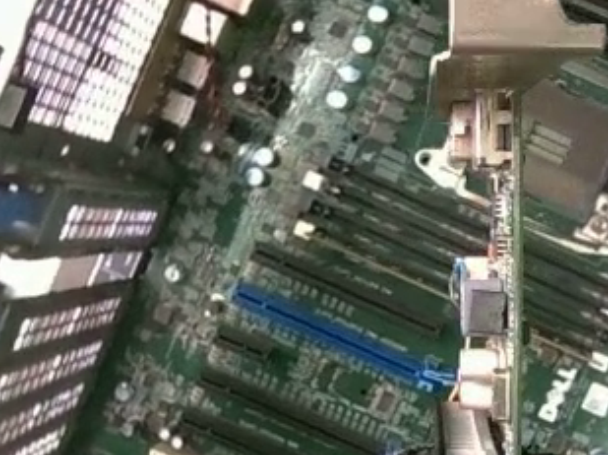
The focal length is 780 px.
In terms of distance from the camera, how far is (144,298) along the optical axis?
0.363 metres

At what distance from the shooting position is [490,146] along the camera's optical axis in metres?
0.137

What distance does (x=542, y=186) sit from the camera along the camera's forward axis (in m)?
0.331

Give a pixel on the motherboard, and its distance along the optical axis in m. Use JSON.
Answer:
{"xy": [317, 243], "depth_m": 0.346}

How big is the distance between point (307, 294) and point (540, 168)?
11.7cm

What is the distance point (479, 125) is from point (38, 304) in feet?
0.616

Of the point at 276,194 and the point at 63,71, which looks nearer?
the point at 63,71

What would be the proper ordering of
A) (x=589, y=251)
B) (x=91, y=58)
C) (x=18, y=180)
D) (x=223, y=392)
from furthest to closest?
1. (x=223, y=392)
2. (x=589, y=251)
3. (x=91, y=58)
4. (x=18, y=180)

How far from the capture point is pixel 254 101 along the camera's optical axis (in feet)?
1.157

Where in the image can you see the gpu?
[488,343]

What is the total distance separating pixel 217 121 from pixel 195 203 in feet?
0.125

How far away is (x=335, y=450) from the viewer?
34.8 cm

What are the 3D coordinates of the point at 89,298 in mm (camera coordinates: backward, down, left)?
(-317, 28, 82)

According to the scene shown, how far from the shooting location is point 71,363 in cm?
32.9

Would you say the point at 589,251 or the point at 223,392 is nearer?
the point at 589,251

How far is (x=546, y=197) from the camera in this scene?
1.083ft

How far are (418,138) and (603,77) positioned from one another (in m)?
0.086

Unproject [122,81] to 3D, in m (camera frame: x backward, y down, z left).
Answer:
(-0.311, -0.055, 0.067)

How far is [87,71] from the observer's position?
0.283 m
